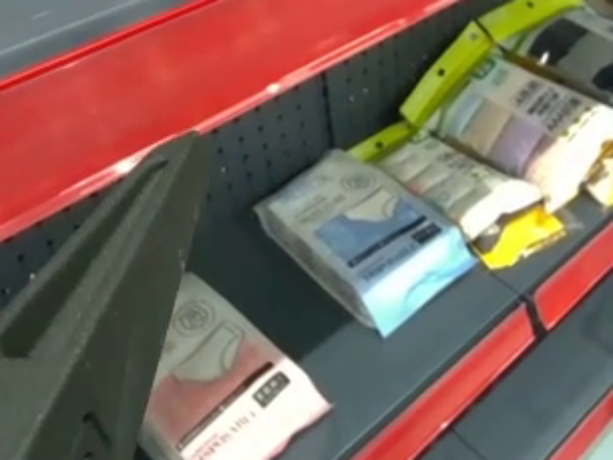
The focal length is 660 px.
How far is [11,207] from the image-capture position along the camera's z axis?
216mm

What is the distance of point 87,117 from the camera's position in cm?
21.7

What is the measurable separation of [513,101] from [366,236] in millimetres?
239

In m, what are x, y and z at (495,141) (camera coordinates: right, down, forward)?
(0.211, -0.098, 0.707)

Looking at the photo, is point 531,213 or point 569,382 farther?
point 569,382

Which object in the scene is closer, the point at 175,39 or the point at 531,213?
the point at 175,39

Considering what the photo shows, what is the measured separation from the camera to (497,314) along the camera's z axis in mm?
618

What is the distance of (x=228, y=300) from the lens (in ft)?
2.21

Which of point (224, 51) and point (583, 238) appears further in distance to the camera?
point (583, 238)

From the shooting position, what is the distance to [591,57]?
0.70 m

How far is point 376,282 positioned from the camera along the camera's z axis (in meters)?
0.60

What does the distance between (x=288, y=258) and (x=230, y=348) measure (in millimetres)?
137

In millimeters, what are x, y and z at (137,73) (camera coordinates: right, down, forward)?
(-53, -50, 219)

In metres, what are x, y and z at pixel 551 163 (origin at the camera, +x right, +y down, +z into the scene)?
(0.258, -0.069, 0.658)

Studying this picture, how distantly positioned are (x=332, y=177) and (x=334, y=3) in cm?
47.6

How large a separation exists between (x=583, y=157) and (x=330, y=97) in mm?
298

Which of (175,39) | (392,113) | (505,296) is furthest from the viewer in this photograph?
(392,113)

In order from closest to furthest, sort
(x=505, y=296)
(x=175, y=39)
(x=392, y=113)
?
(x=175, y=39)
(x=505, y=296)
(x=392, y=113)

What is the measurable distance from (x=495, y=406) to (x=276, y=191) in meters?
0.48

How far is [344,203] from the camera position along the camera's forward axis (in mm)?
680

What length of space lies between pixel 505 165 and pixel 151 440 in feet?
1.42

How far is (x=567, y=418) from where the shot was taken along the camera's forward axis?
0.93 metres

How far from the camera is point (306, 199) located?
0.70 m
